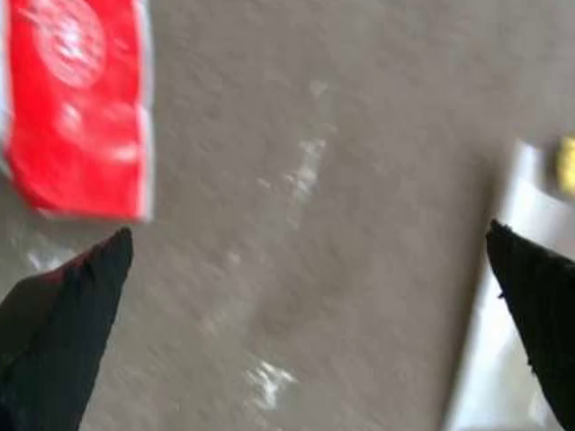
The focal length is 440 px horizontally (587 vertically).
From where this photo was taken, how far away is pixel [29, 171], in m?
Its depth is about 0.241 m.

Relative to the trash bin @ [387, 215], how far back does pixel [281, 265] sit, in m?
This photo doesn't show any trash bin.

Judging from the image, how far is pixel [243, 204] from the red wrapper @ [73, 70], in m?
Roughly 0.142 m.

